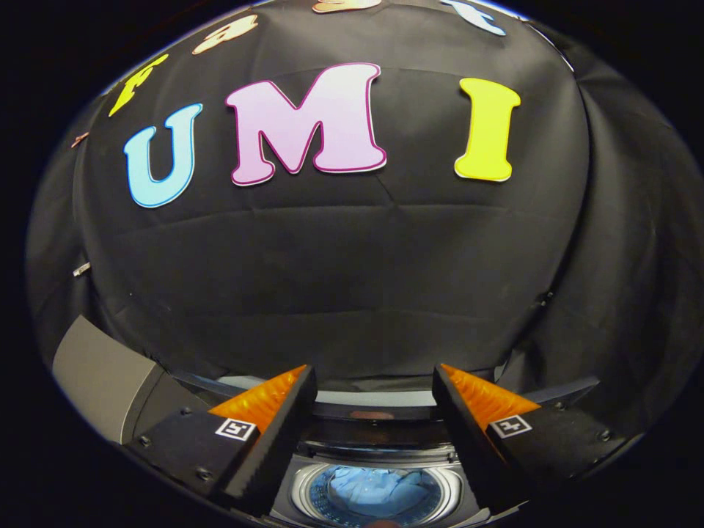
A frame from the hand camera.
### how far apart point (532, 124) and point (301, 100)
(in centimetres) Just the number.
55.1

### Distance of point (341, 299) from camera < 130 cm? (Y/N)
Y.

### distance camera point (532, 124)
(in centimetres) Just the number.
36.1

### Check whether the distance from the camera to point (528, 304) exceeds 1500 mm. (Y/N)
N.

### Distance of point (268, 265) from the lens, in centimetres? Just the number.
61.5

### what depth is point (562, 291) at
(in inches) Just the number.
21.0

